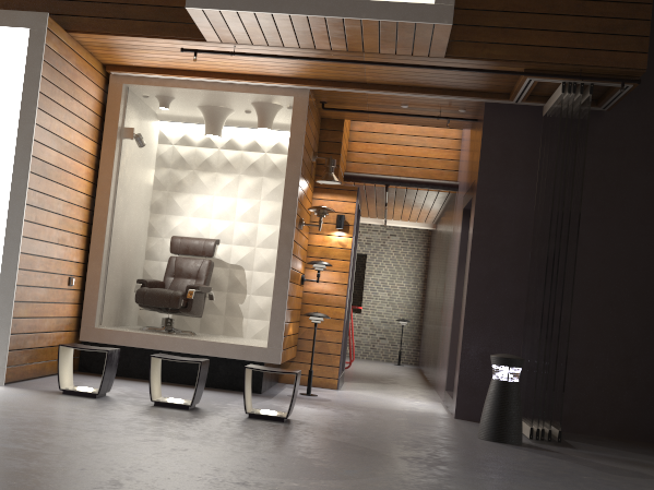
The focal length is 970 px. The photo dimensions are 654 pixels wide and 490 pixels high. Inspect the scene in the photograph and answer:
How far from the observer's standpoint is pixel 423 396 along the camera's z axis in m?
11.4

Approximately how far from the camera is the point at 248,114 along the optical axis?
10.5 m

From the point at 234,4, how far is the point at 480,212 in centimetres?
338

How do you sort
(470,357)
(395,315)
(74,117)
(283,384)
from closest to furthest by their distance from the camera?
(74,117) → (470,357) → (283,384) → (395,315)

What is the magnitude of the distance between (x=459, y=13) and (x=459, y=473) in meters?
3.95

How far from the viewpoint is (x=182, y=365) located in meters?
9.50

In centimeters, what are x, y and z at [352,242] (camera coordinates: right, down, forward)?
(28, -2, 1104)

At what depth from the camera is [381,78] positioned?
29.5ft

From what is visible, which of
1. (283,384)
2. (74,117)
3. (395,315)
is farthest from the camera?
(395,315)

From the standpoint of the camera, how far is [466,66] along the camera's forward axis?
8306mm

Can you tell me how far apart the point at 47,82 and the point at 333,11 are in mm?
2523

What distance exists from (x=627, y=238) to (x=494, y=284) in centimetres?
128

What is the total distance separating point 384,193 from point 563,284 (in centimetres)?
524

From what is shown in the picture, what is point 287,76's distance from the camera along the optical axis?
9.28 meters

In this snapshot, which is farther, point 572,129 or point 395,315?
point 395,315

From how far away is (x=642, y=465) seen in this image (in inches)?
292

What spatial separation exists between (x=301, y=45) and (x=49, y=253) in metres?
2.86

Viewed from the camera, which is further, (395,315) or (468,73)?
(395,315)

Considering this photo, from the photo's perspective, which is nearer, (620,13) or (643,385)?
(620,13)

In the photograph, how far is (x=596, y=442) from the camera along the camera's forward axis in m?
8.65

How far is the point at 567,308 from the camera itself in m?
8.28

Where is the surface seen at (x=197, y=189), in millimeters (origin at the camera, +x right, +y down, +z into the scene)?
(-1505, -646, 11122)

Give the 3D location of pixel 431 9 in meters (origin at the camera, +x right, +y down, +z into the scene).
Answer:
(0.76, -1.73, 7.19)
